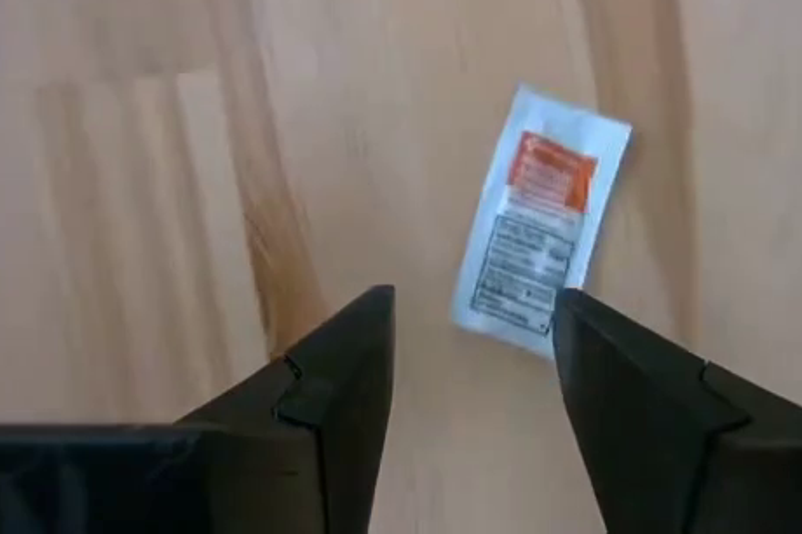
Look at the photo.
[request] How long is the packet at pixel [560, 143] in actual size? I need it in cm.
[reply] 6.3
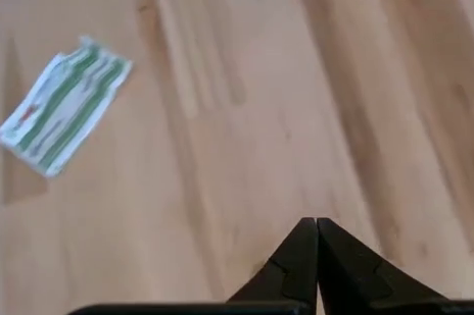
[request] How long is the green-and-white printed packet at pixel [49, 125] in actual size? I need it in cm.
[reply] 8.8
